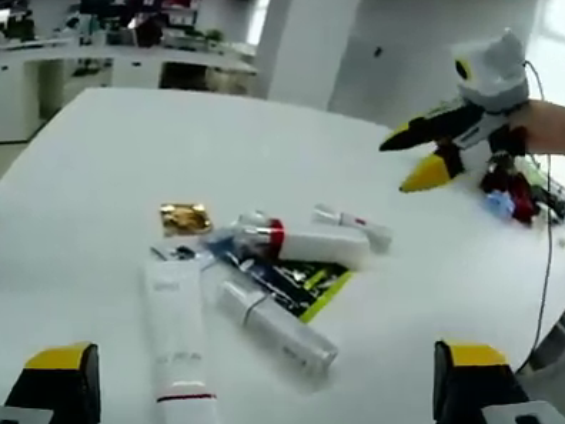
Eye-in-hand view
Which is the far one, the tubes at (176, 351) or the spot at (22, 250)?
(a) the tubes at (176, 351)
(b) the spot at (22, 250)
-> b
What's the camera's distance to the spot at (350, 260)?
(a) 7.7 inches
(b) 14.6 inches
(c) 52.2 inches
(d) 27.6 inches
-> b
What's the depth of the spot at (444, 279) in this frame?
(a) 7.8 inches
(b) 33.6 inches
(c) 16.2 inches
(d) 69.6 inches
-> c
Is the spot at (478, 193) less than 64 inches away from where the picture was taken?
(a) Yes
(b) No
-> a
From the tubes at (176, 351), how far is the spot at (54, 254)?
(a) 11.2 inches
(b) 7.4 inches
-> b
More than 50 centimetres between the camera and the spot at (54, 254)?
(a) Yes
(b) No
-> b
